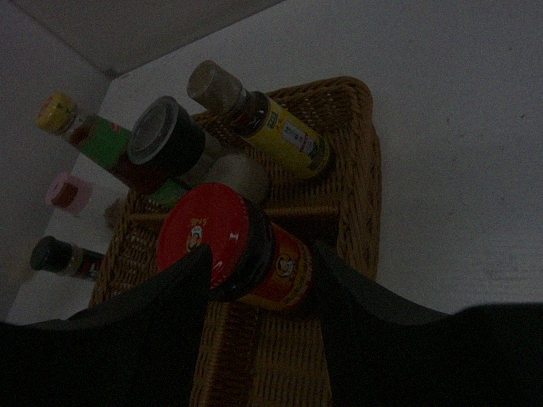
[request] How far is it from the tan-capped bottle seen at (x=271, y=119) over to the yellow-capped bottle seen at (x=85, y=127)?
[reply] 0.152 m
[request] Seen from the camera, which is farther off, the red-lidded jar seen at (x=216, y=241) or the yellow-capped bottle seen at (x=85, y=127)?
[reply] The yellow-capped bottle is the more distant one.
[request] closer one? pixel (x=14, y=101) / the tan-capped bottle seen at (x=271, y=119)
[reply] The tan-capped bottle seen at (x=271, y=119) is closer to the camera.
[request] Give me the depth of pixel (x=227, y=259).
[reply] I'd say 0.172 m.
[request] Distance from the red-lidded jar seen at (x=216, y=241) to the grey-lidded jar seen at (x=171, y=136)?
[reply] Looks like 0.117 m.
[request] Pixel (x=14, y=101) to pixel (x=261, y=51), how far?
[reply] 0.536 m or so.
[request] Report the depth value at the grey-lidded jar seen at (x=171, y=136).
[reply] I'd say 0.255 m.
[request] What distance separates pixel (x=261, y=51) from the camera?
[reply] 0.483 m or so.
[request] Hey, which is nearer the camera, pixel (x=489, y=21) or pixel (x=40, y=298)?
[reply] Going with pixel (x=489, y=21).
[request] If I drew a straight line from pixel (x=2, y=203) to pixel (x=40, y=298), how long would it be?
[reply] Looks like 0.232 m.
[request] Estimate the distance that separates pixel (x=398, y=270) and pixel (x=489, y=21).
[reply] ~0.246 m
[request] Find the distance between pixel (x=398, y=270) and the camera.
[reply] 0.261 m or so.
